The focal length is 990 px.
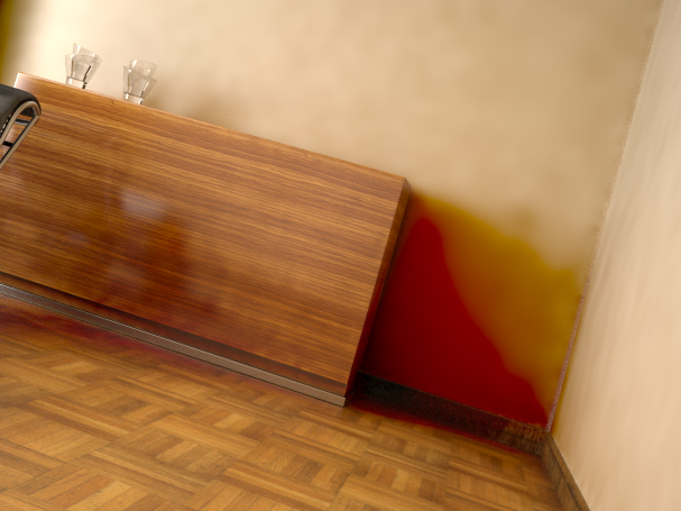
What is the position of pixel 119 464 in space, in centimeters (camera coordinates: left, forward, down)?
(48, 219, 45)

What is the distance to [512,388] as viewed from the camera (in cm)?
417

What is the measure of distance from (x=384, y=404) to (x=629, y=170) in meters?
1.36

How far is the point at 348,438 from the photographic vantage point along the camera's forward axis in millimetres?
3261

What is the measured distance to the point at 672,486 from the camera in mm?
1989

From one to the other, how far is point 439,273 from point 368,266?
0.51 metres

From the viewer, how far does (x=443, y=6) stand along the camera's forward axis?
423cm

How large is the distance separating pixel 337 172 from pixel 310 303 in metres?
0.51

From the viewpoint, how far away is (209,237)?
12.8 feet

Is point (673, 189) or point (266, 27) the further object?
point (266, 27)

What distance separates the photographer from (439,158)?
4.23m

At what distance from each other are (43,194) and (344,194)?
1.24m

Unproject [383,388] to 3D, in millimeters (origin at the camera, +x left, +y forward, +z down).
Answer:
(-173, 4232, 544)

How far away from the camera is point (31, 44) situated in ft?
14.7

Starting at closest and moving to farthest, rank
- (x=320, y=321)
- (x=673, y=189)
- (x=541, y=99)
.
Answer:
(x=673, y=189) < (x=320, y=321) < (x=541, y=99)

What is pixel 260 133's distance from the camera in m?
4.33

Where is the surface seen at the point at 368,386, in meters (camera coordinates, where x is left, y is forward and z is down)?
(-0.11, 4.24, 0.54)

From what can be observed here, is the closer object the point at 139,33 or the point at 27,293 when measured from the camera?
the point at 27,293

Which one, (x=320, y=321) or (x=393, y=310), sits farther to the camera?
(x=393, y=310)

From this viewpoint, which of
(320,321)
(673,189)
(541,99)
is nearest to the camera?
(673,189)

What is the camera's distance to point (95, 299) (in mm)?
3947

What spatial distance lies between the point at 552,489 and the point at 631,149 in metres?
1.33

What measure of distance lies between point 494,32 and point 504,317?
3.93 feet
